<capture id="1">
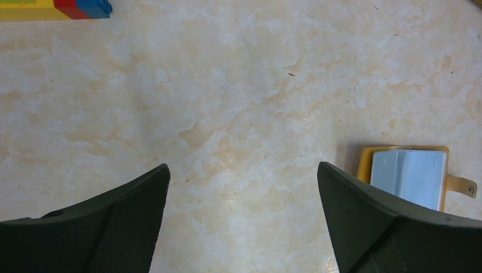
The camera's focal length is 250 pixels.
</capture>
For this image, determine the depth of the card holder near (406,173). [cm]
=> 32.8 cm
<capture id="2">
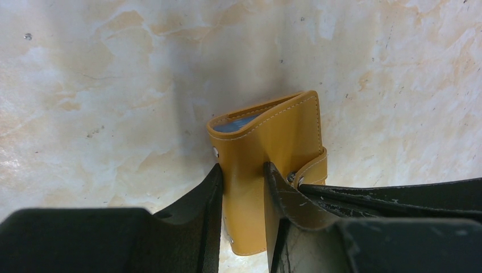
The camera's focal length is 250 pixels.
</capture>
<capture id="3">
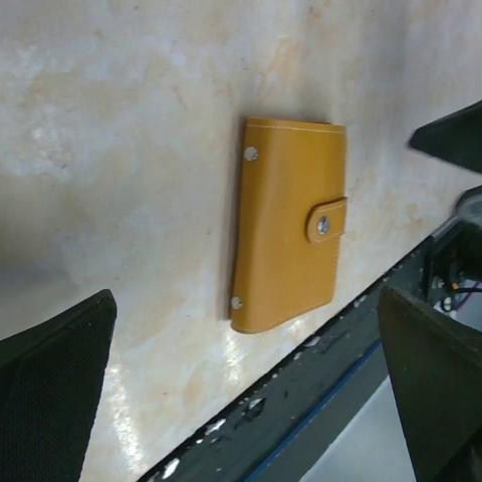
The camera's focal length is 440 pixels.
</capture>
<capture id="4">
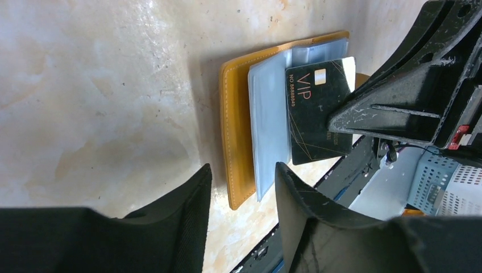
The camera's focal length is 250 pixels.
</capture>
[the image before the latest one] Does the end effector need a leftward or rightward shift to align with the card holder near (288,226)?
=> right
